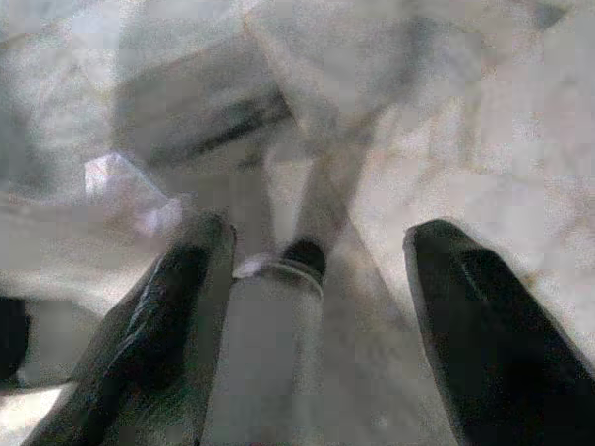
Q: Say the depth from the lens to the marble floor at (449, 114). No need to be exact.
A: 64 cm
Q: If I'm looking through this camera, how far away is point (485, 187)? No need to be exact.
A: 64 cm
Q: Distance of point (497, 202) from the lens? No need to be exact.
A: 63 cm
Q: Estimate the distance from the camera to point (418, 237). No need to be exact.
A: 10 cm
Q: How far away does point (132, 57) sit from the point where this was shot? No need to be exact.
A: 67 cm
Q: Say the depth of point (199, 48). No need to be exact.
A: 66 cm
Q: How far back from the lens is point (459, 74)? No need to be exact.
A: 64 cm
